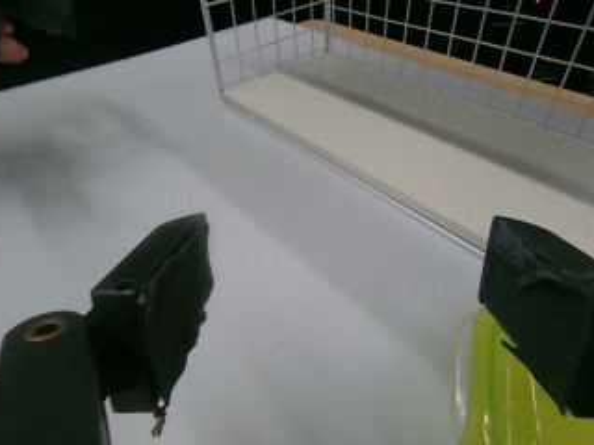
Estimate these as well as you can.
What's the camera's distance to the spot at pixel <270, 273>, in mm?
~251 mm

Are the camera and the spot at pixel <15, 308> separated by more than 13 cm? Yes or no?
Yes

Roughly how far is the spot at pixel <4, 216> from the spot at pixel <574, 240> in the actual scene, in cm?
~39.4 cm

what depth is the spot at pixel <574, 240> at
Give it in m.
~0.236 m

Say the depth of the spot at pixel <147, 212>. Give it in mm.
~302 mm

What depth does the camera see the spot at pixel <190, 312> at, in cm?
~8.8 cm

